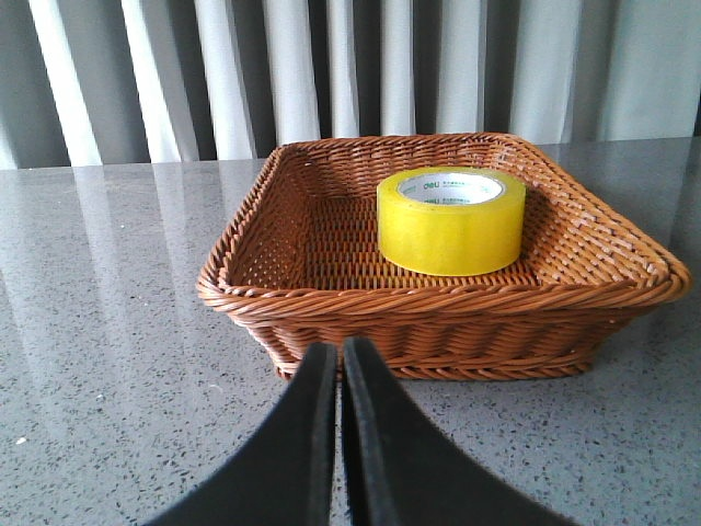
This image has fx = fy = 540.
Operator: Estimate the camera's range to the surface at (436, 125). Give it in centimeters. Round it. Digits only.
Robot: 78
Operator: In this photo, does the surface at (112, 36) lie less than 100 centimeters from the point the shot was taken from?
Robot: Yes
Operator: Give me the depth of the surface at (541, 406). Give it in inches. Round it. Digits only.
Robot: 11
